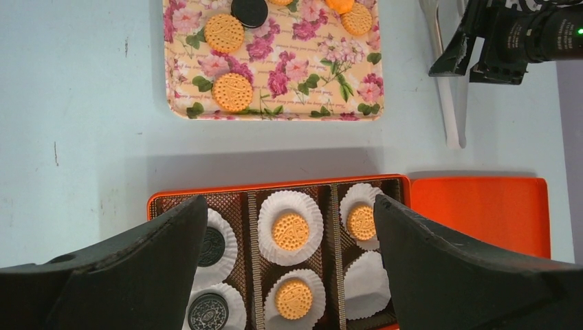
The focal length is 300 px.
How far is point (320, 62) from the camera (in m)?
0.42
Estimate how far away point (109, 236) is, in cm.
32.6
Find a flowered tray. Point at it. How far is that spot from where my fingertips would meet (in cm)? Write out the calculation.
Where the fingertips would meet: pixel (290, 200), depth ≈ 14.9 cm
Flowered tray: pixel (310, 67), depth ≈ 41.1 cm
Ahead = object depth - fingertip depth = 41.1 - 14.9 = 26.2 cm
Right of the fingertips ≈ 2.5 cm
Down from the fingertips ≈ -15.5 cm
Total distance = √(ahead² + right² + down²) = √(26.2² + 2.5² + (-15.5)²) = 30.5 cm
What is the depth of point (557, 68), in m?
0.62
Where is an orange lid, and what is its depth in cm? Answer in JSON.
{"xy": [492, 207], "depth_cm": 52.1}
